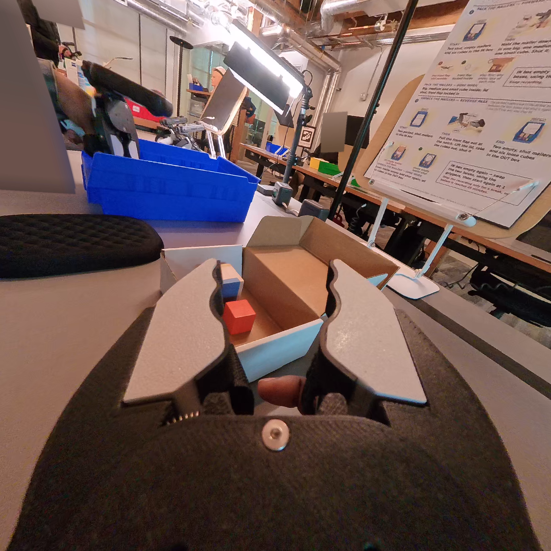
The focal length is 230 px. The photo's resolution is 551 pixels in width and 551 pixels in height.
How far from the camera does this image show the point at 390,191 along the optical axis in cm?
47.2

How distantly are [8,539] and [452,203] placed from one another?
1.915 feet

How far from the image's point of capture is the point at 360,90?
4811 mm

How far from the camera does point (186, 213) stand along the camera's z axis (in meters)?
0.446

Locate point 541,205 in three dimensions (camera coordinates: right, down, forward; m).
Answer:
(0.383, -0.101, 0.333)

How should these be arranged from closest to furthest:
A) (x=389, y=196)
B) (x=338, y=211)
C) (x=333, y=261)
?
(x=333, y=261)
(x=389, y=196)
(x=338, y=211)

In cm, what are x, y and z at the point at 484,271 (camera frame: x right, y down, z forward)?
(158.1, -3.1, 174.8)

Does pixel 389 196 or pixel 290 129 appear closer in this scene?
pixel 389 196

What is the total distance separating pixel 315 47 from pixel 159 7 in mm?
3444

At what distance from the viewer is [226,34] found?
498.4cm

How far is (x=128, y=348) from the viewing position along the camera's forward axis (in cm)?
7.3

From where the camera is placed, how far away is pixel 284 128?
282.9 cm

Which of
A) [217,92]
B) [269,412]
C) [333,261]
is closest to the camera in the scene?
[333,261]

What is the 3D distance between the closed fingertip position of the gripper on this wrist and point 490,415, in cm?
30.4

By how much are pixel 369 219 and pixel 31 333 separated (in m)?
2.135

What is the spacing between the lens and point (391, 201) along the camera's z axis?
1.786 m

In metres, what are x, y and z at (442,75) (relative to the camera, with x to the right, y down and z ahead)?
(0.319, -0.381, 0.441)

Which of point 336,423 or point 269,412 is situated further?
point 269,412

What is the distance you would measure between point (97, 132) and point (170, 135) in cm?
98.8

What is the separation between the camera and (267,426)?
5.2cm

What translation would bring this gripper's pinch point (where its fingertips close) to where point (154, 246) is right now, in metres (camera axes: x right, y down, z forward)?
(-0.167, -0.032, 0.175)

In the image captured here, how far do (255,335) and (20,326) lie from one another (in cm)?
20.1

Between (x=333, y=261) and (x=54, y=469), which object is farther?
(x=333, y=261)

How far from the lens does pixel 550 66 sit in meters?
0.342

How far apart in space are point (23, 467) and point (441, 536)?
200 mm

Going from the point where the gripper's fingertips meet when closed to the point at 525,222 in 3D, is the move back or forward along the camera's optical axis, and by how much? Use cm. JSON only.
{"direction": "forward", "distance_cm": 19.8}

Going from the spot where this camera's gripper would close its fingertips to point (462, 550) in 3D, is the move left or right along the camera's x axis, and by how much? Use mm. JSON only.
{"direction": "right", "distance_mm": 30}
